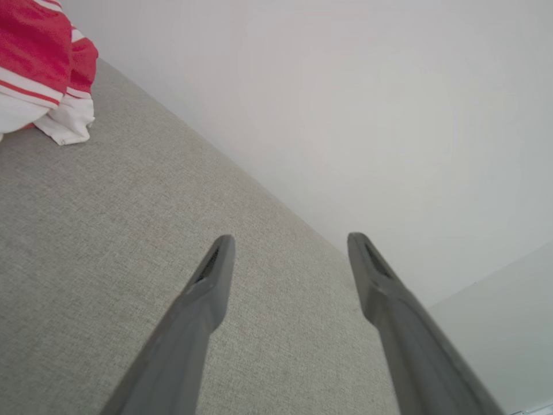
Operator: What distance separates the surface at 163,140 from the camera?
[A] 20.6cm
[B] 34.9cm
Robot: B
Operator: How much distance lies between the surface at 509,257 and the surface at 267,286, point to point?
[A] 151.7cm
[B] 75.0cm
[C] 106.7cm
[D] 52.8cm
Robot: B
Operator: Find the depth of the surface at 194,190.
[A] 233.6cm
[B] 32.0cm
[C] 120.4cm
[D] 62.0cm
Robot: B
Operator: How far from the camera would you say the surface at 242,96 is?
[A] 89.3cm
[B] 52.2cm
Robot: B
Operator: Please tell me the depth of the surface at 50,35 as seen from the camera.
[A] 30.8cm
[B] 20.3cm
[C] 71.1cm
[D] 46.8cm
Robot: B
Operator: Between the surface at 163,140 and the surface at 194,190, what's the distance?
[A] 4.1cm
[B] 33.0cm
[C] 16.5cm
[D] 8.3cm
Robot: D
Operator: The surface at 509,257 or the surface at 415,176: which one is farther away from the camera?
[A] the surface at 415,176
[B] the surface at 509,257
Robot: B
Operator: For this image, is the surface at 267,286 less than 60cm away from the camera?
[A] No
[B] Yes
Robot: B
